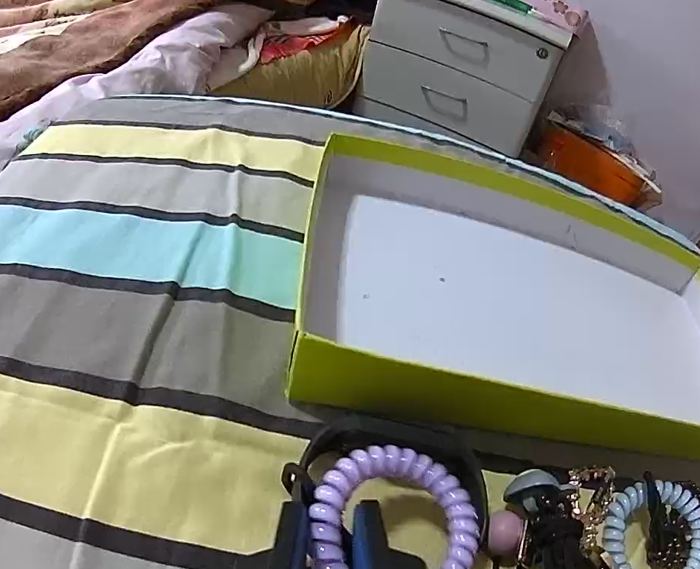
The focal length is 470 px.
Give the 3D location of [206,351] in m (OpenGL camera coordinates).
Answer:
(-0.053, -0.024, -0.167)

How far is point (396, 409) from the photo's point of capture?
158mm

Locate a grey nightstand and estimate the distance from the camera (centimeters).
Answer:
(469, 68), 88.8 centimeters

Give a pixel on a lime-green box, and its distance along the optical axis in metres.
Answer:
(533,408), 0.153 metres

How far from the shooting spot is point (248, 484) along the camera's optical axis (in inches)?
5.28

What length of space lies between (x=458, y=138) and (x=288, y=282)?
2.944 ft

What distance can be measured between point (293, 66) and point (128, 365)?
2.687 ft

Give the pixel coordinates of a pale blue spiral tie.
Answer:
(659, 549)

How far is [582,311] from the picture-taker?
237mm

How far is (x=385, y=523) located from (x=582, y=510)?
0.081 m

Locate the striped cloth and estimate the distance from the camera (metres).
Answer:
(68, 404), 0.139 metres

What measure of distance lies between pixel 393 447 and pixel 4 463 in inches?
5.13

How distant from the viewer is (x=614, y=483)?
164 millimetres

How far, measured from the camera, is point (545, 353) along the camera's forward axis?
205 mm

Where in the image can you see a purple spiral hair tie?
(442, 488)

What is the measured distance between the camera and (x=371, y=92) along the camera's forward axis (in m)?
1.011

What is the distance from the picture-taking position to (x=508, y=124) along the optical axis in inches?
36.28

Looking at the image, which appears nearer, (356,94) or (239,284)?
(239,284)

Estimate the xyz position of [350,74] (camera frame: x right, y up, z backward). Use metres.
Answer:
(0.006, 0.476, -0.980)

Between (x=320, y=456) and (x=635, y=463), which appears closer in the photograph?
(x=320, y=456)

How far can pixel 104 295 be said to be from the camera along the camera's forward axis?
17.8 cm

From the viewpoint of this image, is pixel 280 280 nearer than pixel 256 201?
Yes
